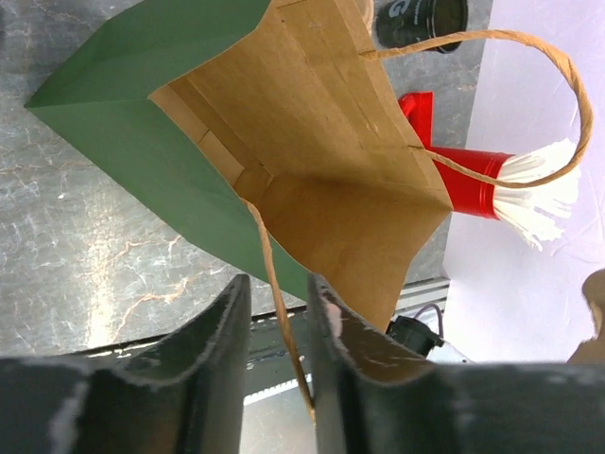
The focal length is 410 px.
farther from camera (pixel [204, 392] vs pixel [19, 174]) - pixel [19, 174]
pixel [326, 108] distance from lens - 27.5cm
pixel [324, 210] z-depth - 36.6cm
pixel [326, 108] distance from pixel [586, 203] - 65.9cm
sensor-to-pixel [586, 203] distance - 72.9cm
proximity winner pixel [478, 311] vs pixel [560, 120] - pixel [560, 120]
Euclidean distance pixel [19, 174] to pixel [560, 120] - 82.9cm
